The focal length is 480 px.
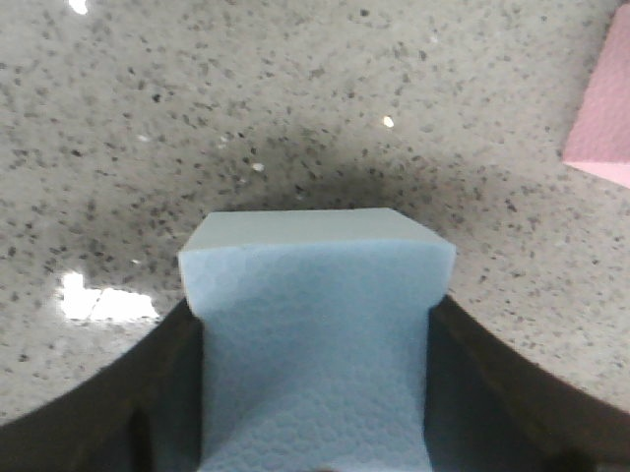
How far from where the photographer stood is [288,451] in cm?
10.5

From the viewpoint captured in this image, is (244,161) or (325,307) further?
(244,161)

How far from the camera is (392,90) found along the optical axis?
166 mm

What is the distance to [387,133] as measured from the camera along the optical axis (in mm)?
168

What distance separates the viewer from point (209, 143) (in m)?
0.156

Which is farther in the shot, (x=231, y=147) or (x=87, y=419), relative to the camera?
(x=231, y=147)

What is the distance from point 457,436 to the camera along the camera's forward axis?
0.302ft

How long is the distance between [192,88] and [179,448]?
0.106m

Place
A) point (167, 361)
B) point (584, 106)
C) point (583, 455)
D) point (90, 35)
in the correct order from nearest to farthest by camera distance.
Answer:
point (583, 455)
point (167, 361)
point (90, 35)
point (584, 106)

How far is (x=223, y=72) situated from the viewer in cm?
15.5

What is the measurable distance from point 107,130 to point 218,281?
7.8 centimetres

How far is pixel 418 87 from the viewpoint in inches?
6.60

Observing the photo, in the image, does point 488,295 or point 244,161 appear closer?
point 244,161

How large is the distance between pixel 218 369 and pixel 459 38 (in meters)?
0.134

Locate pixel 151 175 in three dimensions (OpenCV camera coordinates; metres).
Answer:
(-0.052, -0.012, 0.154)

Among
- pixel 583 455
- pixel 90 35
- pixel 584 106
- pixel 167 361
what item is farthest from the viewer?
pixel 584 106

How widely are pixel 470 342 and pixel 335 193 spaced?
0.084 meters

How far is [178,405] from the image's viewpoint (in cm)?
8.8

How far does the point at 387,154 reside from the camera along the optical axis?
0.168 metres

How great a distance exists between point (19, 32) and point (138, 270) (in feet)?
0.258

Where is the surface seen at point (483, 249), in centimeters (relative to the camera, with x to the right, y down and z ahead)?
(6.2, 1.3, 18.0)

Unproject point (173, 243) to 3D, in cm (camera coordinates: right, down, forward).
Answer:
(-4.6, 1.0, 15.8)

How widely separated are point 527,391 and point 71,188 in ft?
0.446
